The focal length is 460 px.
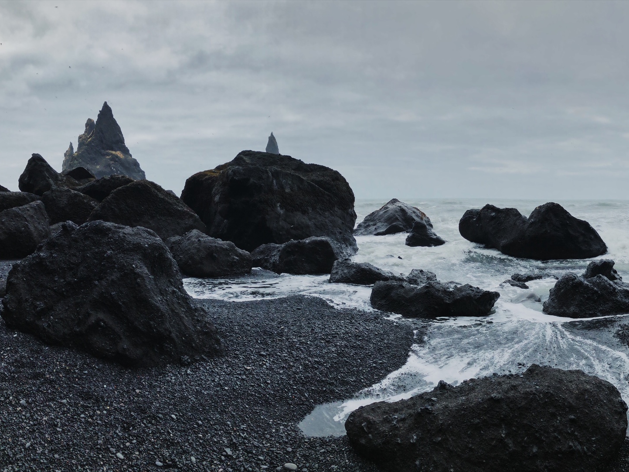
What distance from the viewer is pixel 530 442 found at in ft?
14.1

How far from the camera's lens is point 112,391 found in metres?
5.15

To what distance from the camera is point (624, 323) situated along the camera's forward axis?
28.1ft

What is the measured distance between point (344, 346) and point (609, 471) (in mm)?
3763

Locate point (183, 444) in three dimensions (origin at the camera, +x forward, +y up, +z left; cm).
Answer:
(453, -204, 128)

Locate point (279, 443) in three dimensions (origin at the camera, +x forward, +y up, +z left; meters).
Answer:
(4.79, -2.14, 0.36)

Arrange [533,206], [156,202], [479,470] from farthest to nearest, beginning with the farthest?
[533,206], [156,202], [479,470]

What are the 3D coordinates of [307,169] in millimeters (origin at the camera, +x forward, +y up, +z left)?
(21733, 3106, 307)

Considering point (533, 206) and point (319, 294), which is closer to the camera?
point (319, 294)

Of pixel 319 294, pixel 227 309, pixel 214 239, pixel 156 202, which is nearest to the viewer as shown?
pixel 227 309

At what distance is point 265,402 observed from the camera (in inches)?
218

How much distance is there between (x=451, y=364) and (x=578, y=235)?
1409 centimetres

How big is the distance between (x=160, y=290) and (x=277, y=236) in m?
11.6

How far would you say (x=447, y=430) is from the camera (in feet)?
14.6

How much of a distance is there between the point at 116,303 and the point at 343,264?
25.6 ft

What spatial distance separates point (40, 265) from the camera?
663 centimetres

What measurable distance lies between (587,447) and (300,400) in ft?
9.99

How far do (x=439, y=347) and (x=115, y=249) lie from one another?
5.33m

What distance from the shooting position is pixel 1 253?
13.2 m

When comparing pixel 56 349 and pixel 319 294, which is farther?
pixel 319 294

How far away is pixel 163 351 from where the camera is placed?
241 inches

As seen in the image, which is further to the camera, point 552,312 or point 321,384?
point 552,312

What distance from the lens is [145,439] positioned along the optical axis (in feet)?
14.7
